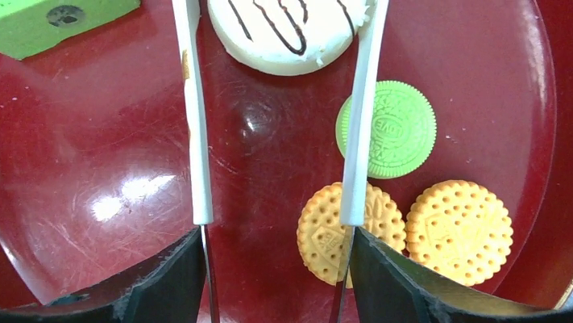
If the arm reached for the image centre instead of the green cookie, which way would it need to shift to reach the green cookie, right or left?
Right.
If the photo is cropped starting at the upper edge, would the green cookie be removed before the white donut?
No.
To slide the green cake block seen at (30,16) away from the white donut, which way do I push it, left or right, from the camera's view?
Left.
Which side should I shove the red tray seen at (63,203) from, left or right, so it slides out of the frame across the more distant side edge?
Left.
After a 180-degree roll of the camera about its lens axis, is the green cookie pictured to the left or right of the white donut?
Left.
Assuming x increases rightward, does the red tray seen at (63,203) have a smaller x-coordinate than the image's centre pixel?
Yes.
